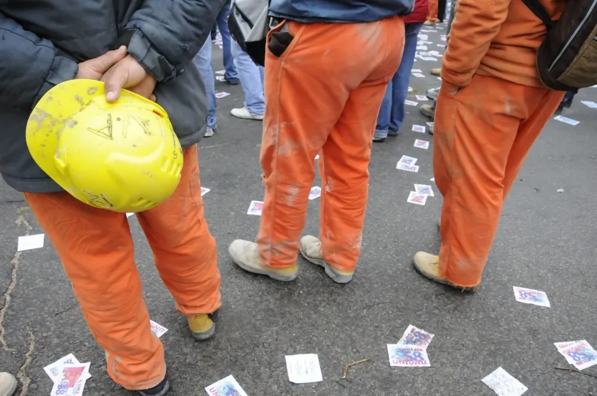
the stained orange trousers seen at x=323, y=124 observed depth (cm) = 160.6
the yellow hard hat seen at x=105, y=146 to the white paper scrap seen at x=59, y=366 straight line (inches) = 34.8
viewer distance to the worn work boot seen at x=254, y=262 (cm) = 197.6
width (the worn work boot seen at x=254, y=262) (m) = 0.102
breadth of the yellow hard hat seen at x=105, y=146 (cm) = 22.9
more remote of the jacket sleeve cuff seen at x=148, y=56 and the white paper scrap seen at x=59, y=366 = white paper scrap
